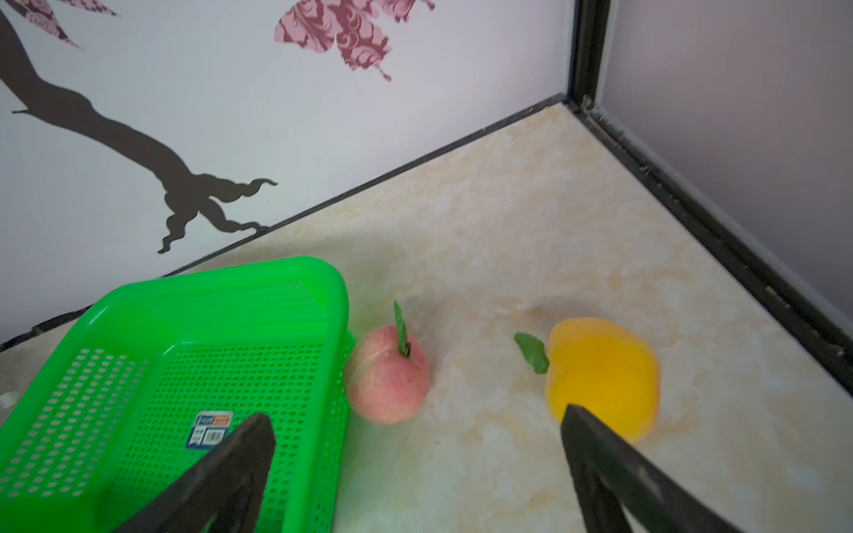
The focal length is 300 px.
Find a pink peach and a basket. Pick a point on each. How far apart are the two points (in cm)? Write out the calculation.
Pink peach: at (387, 374), depth: about 23.5 cm
Basket: at (230, 277), depth: about 31.7 cm
Gap across the image: about 18.7 cm
Depth gap = 31.7 - 23.5 = 8.2 cm
Straight-line distance = sqrt(gap across the image^2 + depth gap^2) = sqrt(18.7^2 + 8.2^2) = 20.4 cm
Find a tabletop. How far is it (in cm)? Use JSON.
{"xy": [507, 231], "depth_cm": 35.1}
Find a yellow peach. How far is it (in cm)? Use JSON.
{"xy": [600, 368], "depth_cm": 18.8}
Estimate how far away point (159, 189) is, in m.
0.455
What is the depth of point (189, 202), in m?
0.478
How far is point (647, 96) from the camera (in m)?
0.362
